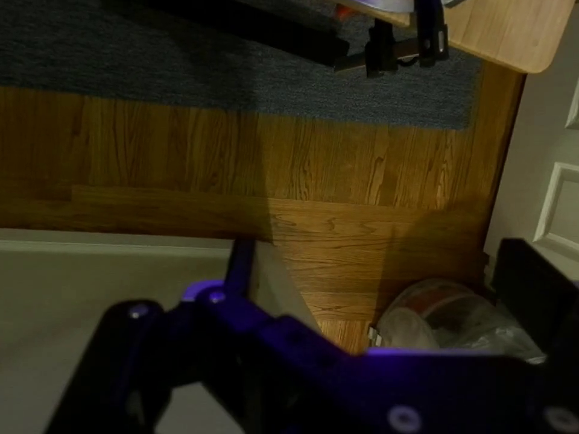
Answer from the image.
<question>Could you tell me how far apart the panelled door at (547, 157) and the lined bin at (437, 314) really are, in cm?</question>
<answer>60.3 centimetres</answer>
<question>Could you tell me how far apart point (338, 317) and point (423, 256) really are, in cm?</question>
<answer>37.4 centimetres</answer>
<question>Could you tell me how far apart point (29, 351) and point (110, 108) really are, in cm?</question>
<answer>70.5 centimetres</answer>
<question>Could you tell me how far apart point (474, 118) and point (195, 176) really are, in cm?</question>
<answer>92.7 centimetres</answer>
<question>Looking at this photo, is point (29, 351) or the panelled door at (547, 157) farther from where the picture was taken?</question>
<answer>The panelled door at (547, 157)</answer>
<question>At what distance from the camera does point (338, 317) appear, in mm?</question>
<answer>1568 millimetres</answer>
